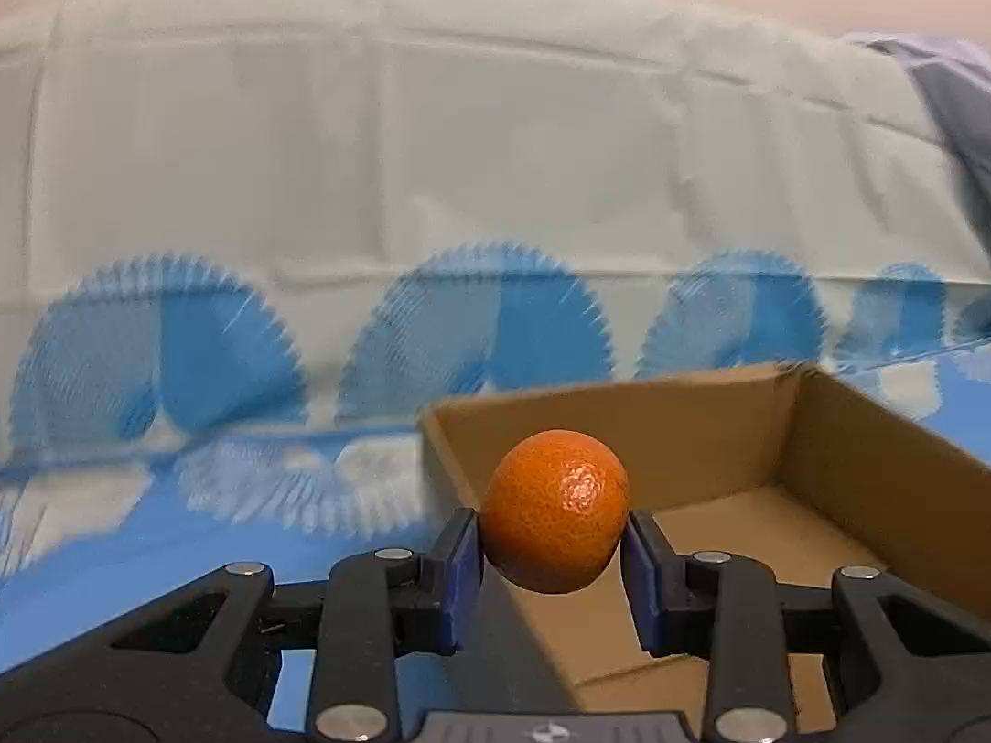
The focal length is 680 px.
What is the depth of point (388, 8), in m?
0.547
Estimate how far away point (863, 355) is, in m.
0.850
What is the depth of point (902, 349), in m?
0.894
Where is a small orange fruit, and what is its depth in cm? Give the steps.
Position in the image: (556, 502)
Edges: (527, 589), (580, 433)
Size in the image = √((580 - 527)² + (589 - 433)²) = 165 px
Physical size ≈ 3.7 cm
Depth = focal length · physical size / size in the image = 680 · 3.7 / 165 = 15.2 cm
